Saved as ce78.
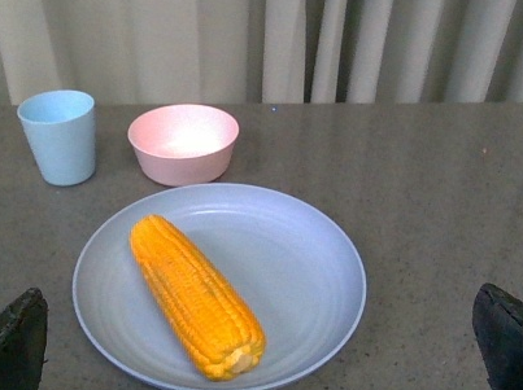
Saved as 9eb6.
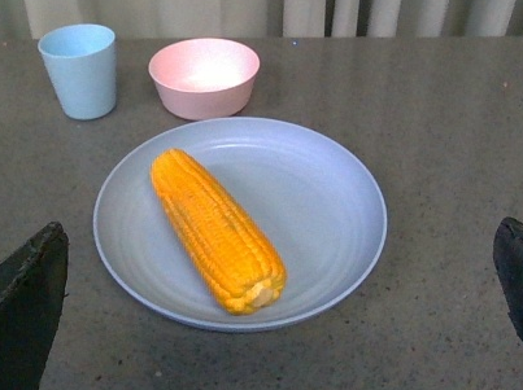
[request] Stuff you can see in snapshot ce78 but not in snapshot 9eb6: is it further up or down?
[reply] up
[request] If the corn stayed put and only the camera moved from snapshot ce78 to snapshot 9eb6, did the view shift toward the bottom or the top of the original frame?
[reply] the bottom
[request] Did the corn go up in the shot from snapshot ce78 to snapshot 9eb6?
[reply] yes
